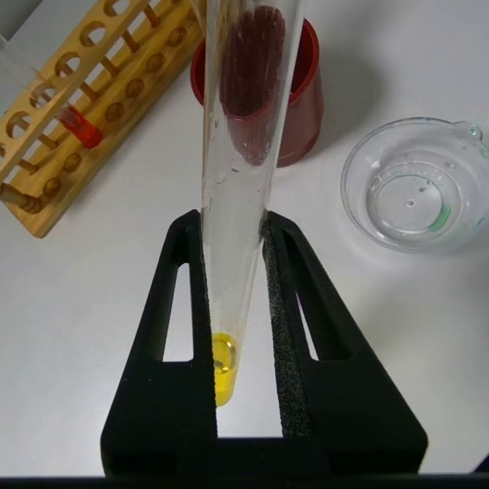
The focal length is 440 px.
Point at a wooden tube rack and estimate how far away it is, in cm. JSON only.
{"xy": [116, 63], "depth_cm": 41.1}
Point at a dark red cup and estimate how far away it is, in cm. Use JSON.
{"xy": [306, 89], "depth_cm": 26.2}
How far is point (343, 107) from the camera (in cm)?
34.1
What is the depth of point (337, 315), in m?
0.091
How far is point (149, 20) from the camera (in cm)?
41.0
